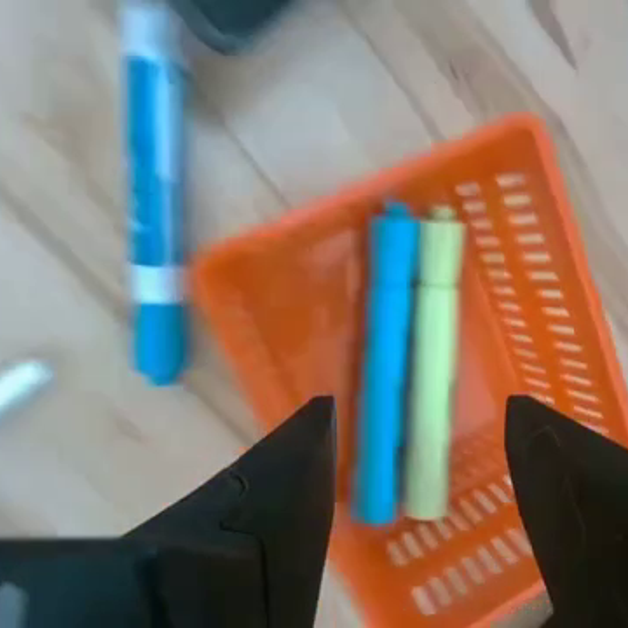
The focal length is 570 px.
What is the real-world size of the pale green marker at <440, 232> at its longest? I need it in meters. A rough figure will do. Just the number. 0.12
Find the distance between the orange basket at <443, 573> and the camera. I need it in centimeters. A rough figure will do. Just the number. 21
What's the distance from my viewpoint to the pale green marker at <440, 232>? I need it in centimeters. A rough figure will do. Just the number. 20
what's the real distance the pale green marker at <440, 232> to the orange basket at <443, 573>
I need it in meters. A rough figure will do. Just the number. 0.13
